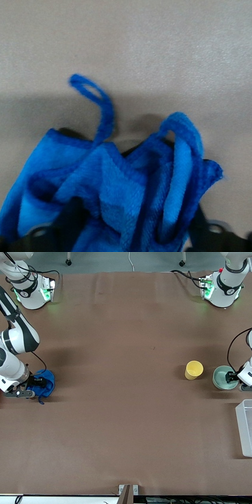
Question: Is the separation between the trash located at (119, 200) and the tool tip below 0.03 m?
Answer: No.

